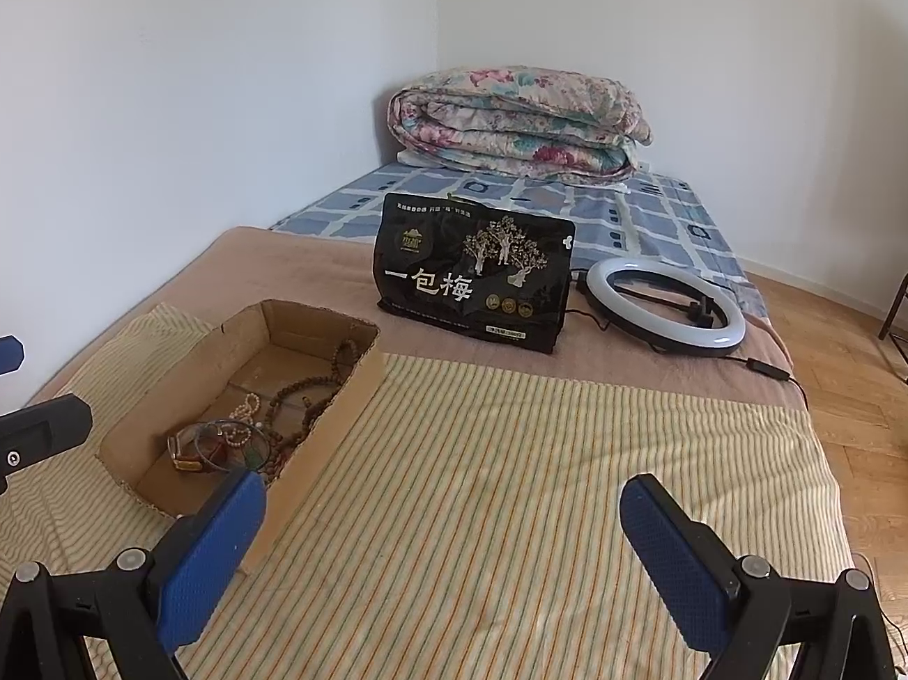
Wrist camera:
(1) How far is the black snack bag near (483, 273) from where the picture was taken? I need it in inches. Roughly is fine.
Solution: Roughly 19 in
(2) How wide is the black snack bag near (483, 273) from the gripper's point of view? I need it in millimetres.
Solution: Roughly 154 mm
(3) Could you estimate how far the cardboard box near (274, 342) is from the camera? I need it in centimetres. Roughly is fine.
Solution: Roughly 48 cm
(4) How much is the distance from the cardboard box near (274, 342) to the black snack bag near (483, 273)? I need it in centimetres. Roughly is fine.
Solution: Roughly 26 cm
